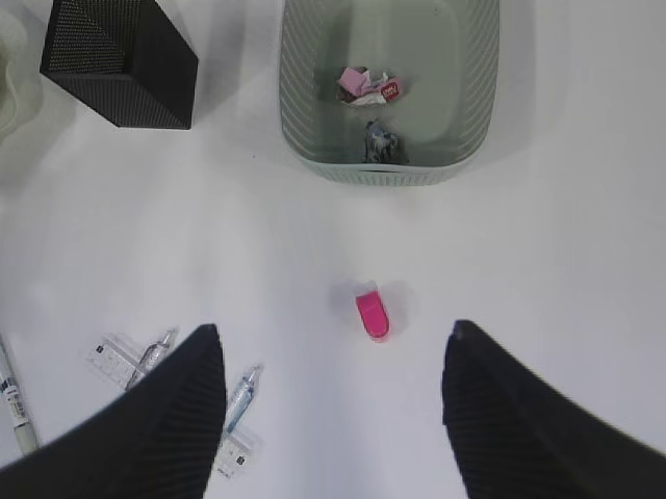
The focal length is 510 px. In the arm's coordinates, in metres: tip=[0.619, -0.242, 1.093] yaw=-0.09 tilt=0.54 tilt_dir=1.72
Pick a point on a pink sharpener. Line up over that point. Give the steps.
Pink sharpener: pixel (370, 307)
Going straight down, the gripper lands at: (374, 294)
Offset right in the image ≈ -0.003 m
Offset up in the image ≈ -0.009 m
Image right, in the arm's axes = (cos(yaw), sin(yaw)) = (cos(-0.09), sin(-0.09)) = (0.996, -0.090)
Image up, in the arm's axes = (-sin(yaw), cos(yaw)) = (0.090, 0.996)
Move = offset right · image right + offset up · image up = -0.003 · (0.996, -0.090) + (-0.009) · (0.090, 0.996) = (-0.004, -0.009) m
Target = tip + move = (0.619, -0.242) + (-0.004, -0.009) = (0.615, -0.251) m
Distance to move = √((-0.004)² + (-0.009)²) = 0.010 m
Lined up before the move (within 0.02 m)? 0.010 < 0.02, so yes
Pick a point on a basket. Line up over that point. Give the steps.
Basket: pixel (438, 44)
Going straight down, the gripper lands at: (374, 294)
Offset right in the image ≈ 0.059 m
Offset up in the image ≈ 0.220 m
Image right, in the arm's axes = (cos(yaw), sin(yaw)) = (cos(-0.09), sin(-0.09)) = (0.996, -0.090)
Image up, in the arm's axes = (-sin(yaw), cos(yaw)) = (0.090, 0.996)
Move = offset right · image right + offset up · image up = 0.059 · (0.996, -0.090) + 0.220 · (0.090, 0.996) = (0.079, 0.214) m
Target = tip + move = (0.619, -0.242) + (0.079, 0.214) = (0.698, -0.028) m
Distance to move = √(0.079² + 0.214²) = 0.228 m
Lined up before the move (within 0.02 m)? 0.228 ≥ 0.02, so no
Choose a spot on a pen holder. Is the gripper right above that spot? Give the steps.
Pen holder: pixel (117, 54)
Going straight down, the gripper lands at: (374, 294)
Offset right in the image ≈ -0.232 m
Offset up in the image ≈ 0.218 m
Image right, in the arm's axes = (cos(yaw), sin(yaw)) = (cos(-0.09), sin(-0.09)) = (0.996, -0.090)
Image up, in the arm's axes = (-sin(yaw), cos(yaw)) = (0.090, 0.996)
Move = offset right · image right + offset up · image up = -0.232 · (0.996, -0.090) + 0.218 · (0.090, 0.996) = (-0.211, 0.238) m
Target = tip + move = (0.619, -0.242) + (-0.211, 0.238) = (0.408, -0.004) m
Distance to move = √((-0.211)² + 0.238²) = 0.318 m
Lined up (within 0.02 m)? 0.318 ≥ 0.02, so no
